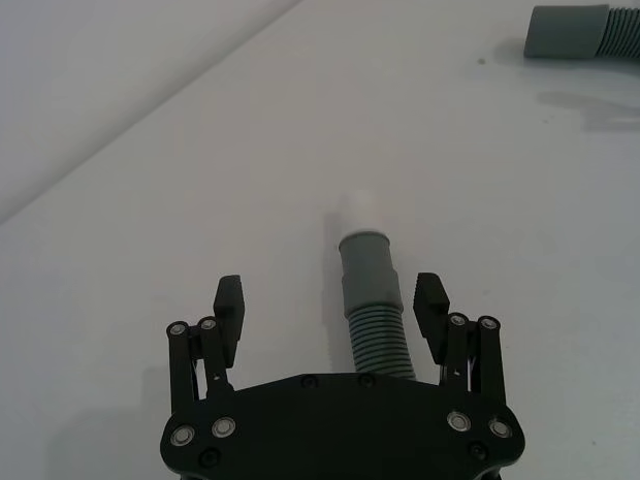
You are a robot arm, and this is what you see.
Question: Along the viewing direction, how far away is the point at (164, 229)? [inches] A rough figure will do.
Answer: 8 in or so.

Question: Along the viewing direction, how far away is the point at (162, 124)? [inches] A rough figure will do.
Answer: 10 in or so.

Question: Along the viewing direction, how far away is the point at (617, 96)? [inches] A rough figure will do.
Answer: 9 in or so.

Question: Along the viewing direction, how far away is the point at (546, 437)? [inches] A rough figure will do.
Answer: 6 in or so.

